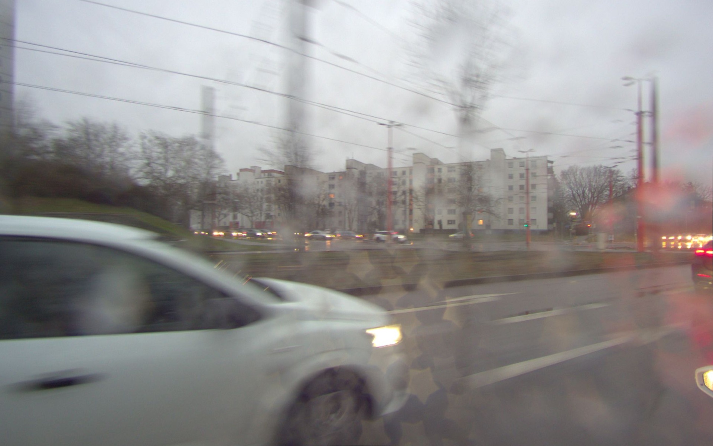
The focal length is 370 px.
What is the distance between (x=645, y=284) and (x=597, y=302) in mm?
1307

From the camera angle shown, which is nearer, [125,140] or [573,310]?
[573,310]

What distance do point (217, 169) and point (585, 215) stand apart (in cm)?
5750

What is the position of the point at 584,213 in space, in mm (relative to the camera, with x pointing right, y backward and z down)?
(37582, -60922, -1958)

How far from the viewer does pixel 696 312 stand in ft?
25.0

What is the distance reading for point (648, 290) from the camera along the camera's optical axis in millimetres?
8194

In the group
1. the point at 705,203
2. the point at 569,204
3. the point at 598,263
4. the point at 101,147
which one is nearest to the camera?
the point at 705,203

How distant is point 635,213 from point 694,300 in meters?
23.8

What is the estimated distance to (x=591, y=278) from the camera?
416 inches

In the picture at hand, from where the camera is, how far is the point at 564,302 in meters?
7.36

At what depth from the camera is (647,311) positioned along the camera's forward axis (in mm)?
6568

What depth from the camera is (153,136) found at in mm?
69186

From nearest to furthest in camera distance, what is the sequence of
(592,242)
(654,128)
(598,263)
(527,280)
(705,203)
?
1. (705,203)
2. (527,280)
3. (598,263)
4. (654,128)
5. (592,242)

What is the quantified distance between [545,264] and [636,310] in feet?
20.2

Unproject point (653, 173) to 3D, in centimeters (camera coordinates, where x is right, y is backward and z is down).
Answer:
(1410, -1749, -242)

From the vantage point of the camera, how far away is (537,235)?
250ft

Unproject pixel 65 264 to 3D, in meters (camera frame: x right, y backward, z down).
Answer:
(-1.56, -1.95, 0.20)

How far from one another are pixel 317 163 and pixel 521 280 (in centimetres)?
1419

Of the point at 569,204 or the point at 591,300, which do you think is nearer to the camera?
the point at 591,300

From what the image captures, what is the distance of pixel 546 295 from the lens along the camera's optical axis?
788cm

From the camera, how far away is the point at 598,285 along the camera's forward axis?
31.0 feet

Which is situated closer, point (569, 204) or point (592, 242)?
point (592, 242)

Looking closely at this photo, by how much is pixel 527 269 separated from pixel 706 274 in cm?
441
